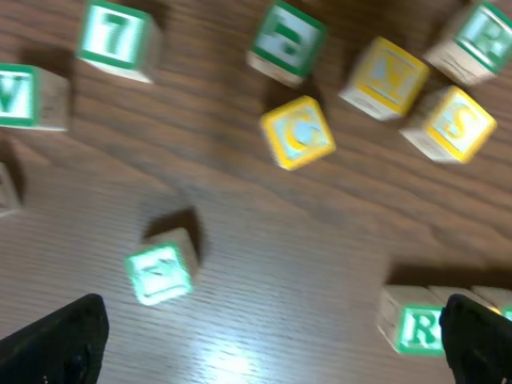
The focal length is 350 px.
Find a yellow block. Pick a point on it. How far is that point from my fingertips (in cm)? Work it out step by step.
Where the fingertips would meet: at (267, 315), depth ≈ 9.5 cm
Yellow block: at (296, 129), depth ≈ 18.3 cm
Ahead = object depth - fingertip depth = 18.3 - 9.5 = 8.8 cm
Right of the fingertips ≈ 1.4 cm
Down from the fingertips ≈ -6.7 cm
Straight-line distance = √(ahead² + right² + down²) = √(8.8² + 1.4² + (-6.7)²) = 11.1 cm
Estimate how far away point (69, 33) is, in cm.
19.9
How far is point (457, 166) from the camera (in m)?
0.222
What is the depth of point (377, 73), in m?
0.183
